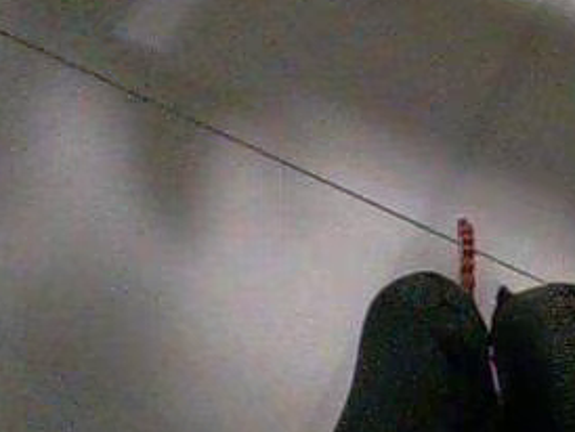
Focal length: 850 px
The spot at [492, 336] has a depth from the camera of 8.5 cm.
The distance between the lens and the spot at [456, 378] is 6.9 cm.
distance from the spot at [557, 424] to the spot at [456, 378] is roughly 0.9 cm
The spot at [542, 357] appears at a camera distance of 7.2 cm.
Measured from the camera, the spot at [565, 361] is 7.0 cm away.
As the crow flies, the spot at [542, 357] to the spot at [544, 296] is 1.0 cm.
